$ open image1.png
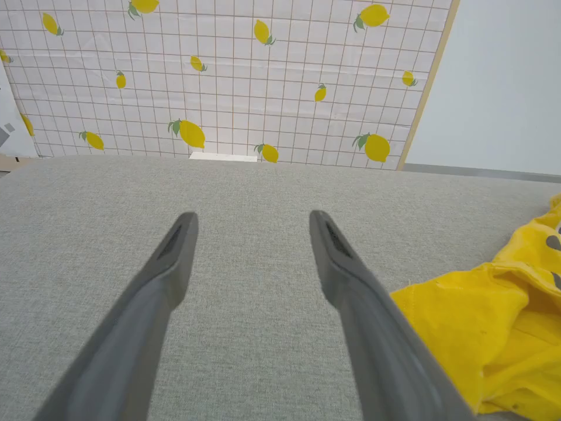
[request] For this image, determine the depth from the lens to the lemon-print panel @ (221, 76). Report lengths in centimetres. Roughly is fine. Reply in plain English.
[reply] Relative to the camera, the lemon-print panel @ (221, 76) sits at a depth of 78 centimeters.
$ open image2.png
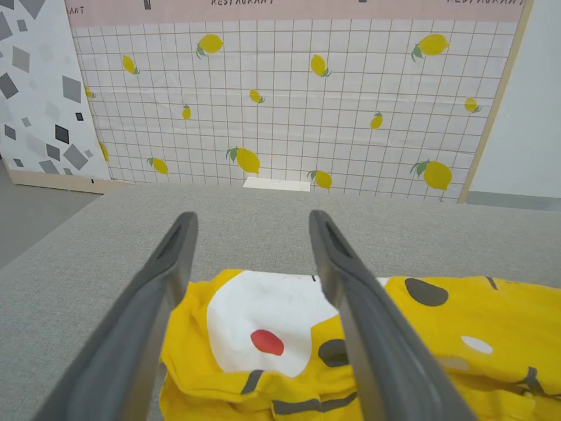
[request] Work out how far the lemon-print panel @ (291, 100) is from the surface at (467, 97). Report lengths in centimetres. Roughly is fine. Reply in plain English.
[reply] The lemon-print panel @ (291, 100) and the surface at (467, 97) sit about 46 centimeters from each other.
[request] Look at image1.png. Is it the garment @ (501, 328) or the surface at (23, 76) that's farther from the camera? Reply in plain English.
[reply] Of the garment @ (501, 328) and the surface at (23, 76), the one farther from the camera is the surface at (23, 76).
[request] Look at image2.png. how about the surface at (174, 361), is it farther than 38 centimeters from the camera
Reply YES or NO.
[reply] NO
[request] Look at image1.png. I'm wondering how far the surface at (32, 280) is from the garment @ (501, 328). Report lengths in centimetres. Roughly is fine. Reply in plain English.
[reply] The direct distance between the garment @ (501, 328) and the surface at (32, 280) works out to 32 centimeters.
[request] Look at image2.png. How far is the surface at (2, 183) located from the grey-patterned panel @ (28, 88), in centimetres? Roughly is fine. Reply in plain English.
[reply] A straight line from the surface at (2, 183) to the grey-patterned panel @ (28, 88) would be 58 centimeters long.
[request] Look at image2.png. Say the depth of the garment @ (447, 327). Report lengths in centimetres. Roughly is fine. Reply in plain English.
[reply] From where the picture was taken, the garment @ (447, 327) is about 22 centimeters away.
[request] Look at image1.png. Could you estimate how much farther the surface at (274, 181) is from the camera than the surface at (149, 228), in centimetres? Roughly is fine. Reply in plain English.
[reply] From the viewpoint, the surface at (274, 181) is farther than the surface at (149, 228) by approximately 11 centimeters.
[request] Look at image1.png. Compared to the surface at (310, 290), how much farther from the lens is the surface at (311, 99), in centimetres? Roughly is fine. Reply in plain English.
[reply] Behind the surface at (310, 290), at a greater camera distance, sits the surface at (311, 99), by 61 centimeters.
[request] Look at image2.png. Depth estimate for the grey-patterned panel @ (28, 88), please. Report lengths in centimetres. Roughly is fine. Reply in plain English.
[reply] The picture puts the grey-patterned panel @ (28, 88) at a depth of 89 centimeters.
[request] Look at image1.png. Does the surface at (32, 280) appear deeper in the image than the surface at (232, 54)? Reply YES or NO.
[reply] NO
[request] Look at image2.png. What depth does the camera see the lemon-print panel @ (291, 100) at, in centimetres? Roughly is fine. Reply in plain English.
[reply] The lemon-print panel @ (291, 100) lies at roughly 84 centimeters from the camera.
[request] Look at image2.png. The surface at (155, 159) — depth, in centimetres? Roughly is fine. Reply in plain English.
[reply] The picture puts the surface at (155, 159) at a depth of 99 centimeters.
